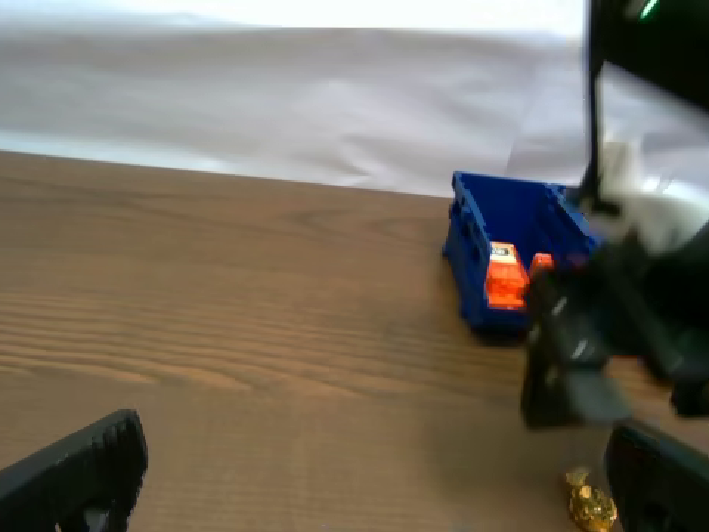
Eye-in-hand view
Input: Find the plain white backdrop. Give the pixel, then the depth in m.
Output: (201, 89), 0.580 m
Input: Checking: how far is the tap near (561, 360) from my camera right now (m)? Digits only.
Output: No tap visible
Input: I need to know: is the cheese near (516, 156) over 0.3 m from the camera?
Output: Not in the image
